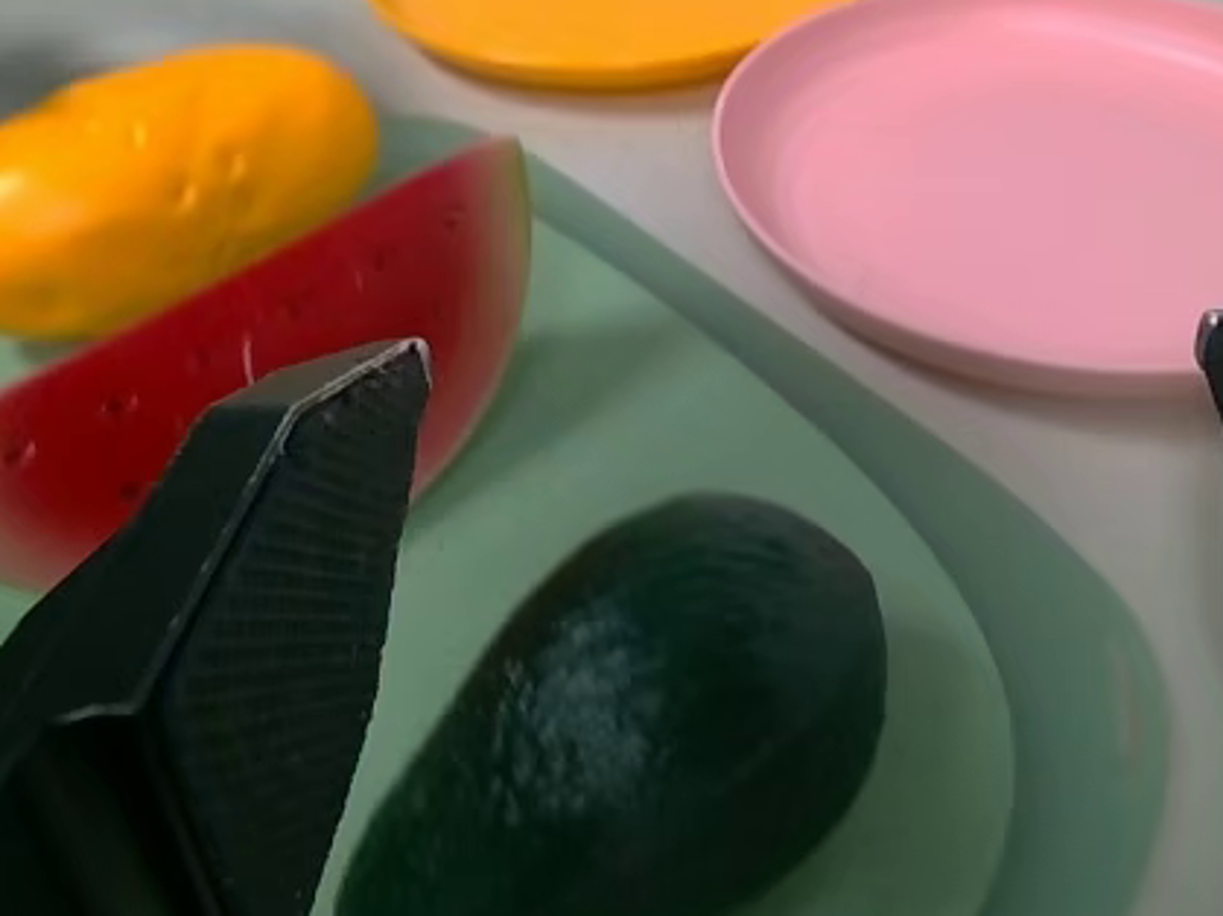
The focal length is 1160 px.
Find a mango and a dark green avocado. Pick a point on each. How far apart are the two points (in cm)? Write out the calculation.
Mango: at (150, 179), depth ≈ 26.4 cm
Dark green avocado: at (661, 733), depth ≈ 14.7 cm
Offset across the image ≈ 14.8 cm
Depth offset = 26.4 - 14.7 = 11.7 cm
Total distance = √(offset across the image² + depth offset²) = √(14.8² + 11.7²) = 18.9 cm
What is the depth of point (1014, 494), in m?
0.231
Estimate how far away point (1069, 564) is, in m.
0.215
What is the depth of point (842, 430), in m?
0.250
